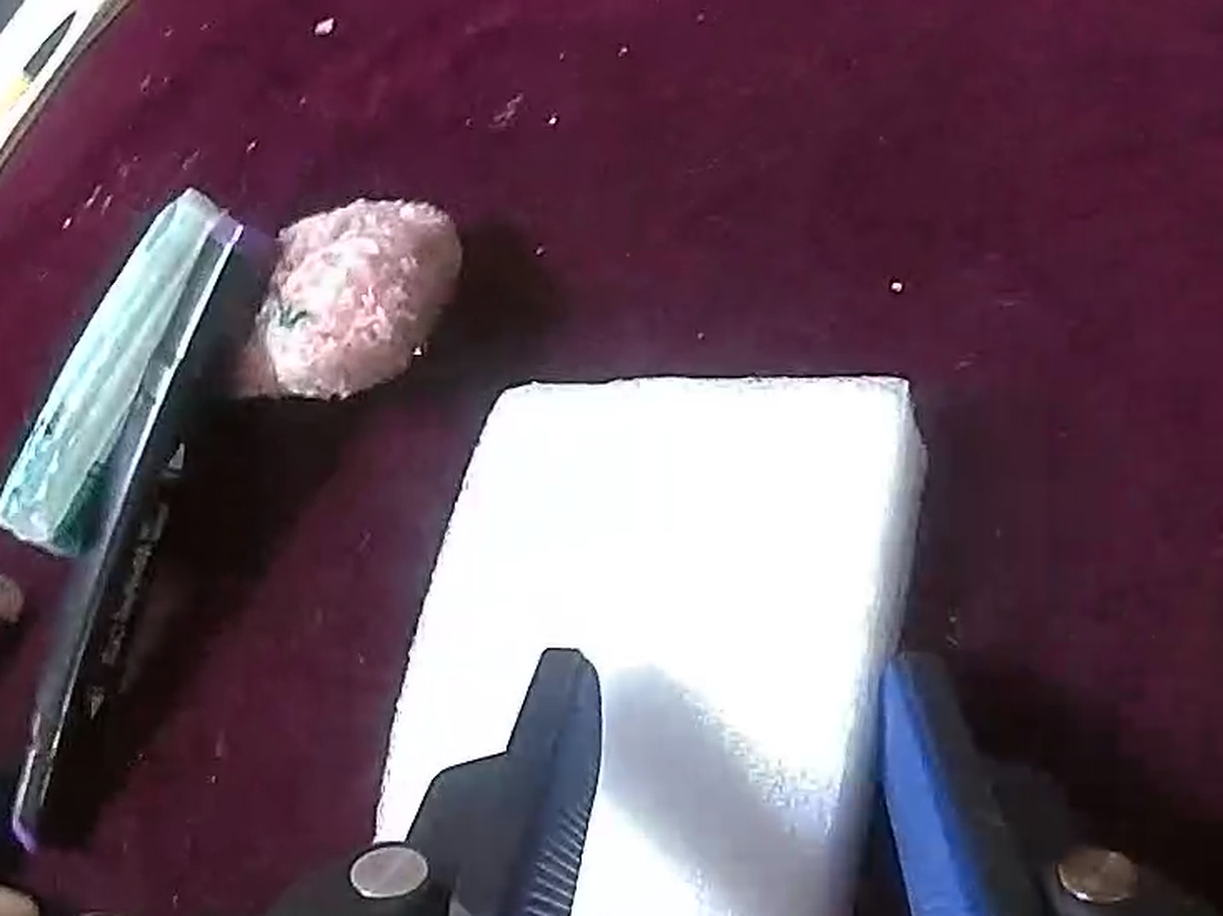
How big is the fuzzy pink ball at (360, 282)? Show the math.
Physical size ≈ 3.7 cm
Edges: (326, 398), (385, 200)
Size in the image = √((385 - 326)² + (398 - 200)²) = 207 px
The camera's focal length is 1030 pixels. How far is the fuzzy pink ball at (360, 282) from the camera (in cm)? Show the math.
Depth = focal length × physical size / size in the image = 1030 × 3.7 / 207 = 18.4 cm
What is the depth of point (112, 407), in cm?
16.9
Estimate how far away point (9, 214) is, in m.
0.366
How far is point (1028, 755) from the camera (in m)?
0.120
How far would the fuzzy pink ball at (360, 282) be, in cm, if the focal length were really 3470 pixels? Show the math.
Depth = focal length × physical size / size in the image = 3470 × 3.7 / 207 = 62.0 cm
